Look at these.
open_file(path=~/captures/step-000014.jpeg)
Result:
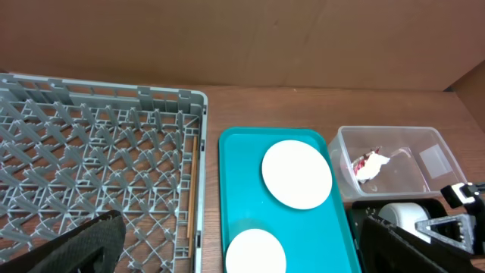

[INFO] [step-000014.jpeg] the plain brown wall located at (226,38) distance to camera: 23.8 inches
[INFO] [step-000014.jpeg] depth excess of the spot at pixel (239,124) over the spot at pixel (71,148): 7.9 inches
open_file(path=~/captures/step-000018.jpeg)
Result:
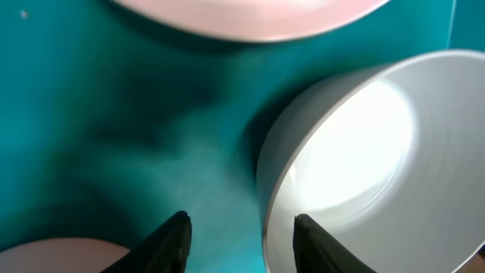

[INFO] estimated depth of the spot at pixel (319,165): 5.2 inches
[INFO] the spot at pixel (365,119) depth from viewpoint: 5.1 inches
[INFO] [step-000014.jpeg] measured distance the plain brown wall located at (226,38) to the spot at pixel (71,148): 16.5 inches
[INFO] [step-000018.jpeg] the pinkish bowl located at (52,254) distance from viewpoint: 4.0 inches
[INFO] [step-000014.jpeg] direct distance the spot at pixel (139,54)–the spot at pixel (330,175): 22.6 inches
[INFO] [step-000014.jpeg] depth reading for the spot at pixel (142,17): 20.9 inches
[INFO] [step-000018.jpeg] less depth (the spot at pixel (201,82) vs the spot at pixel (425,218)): The spot at pixel (201,82)
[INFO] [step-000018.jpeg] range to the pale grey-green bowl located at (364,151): 5.4 inches
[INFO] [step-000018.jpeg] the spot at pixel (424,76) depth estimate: 4.2 inches
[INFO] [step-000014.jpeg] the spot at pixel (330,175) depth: 25.2 inches
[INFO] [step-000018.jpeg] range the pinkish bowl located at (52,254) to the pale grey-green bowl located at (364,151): 6.1 inches
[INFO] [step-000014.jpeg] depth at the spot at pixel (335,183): 25.2 inches
